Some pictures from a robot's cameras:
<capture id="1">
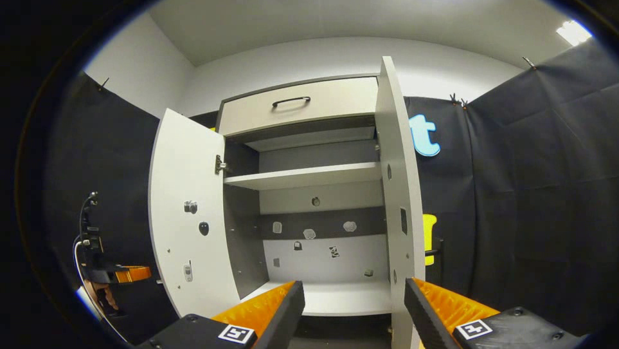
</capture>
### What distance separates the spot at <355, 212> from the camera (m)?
about 0.609 metres

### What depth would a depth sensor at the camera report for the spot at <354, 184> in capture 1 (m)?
about 0.624 metres

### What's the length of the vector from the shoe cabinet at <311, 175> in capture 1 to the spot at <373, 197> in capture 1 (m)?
about 0.245 metres

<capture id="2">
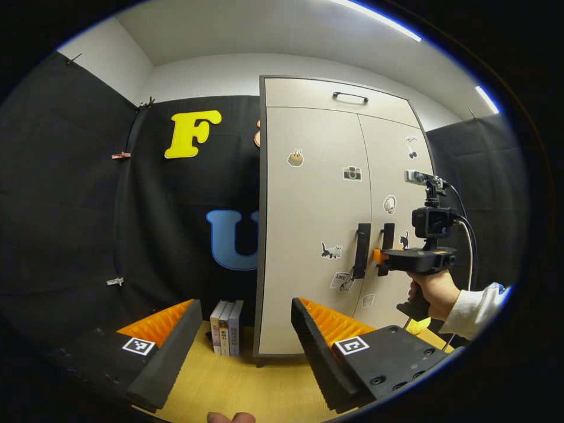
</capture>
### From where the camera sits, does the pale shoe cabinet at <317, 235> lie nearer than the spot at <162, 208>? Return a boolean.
true

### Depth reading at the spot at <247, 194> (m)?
about 0.845 metres

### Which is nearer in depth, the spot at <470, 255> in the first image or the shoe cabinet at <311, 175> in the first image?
the shoe cabinet at <311, 175> in the first image

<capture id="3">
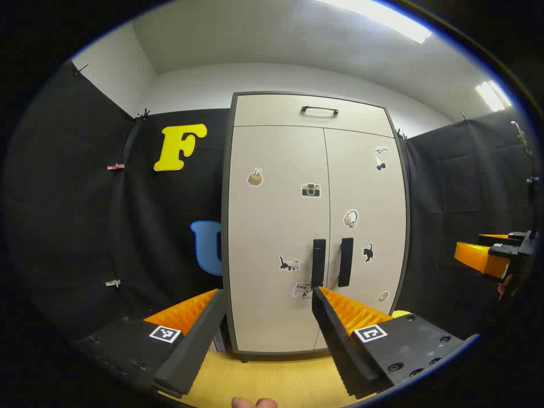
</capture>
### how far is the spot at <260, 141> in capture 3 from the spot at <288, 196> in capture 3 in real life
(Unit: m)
about 0.184 metres

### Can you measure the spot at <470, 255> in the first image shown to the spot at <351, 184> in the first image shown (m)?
about 0.772 metres

